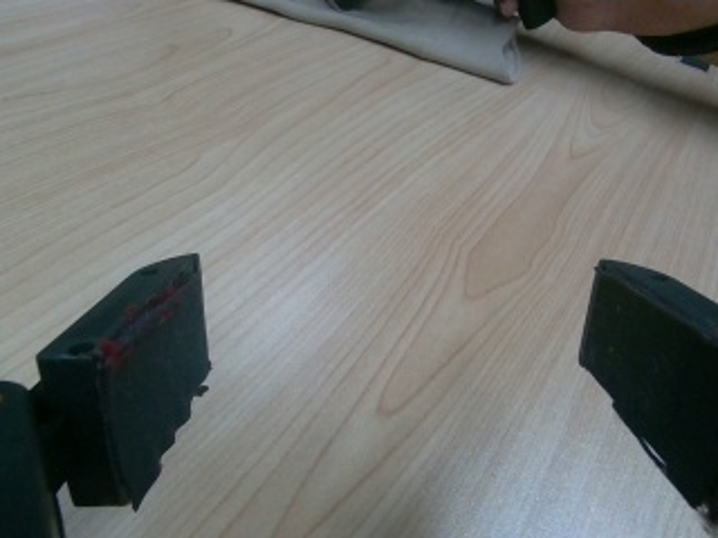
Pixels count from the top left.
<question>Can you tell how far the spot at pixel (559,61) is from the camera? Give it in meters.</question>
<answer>The depth of the spot at pixel (559,61) is 0.348 m.</answer>
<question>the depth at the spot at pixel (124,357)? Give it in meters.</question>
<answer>The camera depth at the spot at pixel (124,357) is 0.067 m.</answer>
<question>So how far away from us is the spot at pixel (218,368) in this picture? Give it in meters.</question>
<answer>The depth of the spot at pixel (218,368) is 0.144 m.</answer>
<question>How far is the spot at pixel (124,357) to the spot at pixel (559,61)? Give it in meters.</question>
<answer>The segment joining the spot at pixel (124,357) and the spot at pixel (559,61) has a length of 0.368 m.</answer>
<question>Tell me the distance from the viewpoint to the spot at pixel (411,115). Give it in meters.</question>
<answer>The spot at pixel (411,115) lies at roughly 0.266 m from the camera.</answer>
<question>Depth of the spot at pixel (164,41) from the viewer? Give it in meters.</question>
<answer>From where the picture was taken, the spot at pixel (164,41) is about 0.285 m away.</answer>
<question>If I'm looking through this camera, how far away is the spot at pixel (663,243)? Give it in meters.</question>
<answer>From where the picture was taken, the spot at pixel (663,243) is about 0.219 m away.</answer>
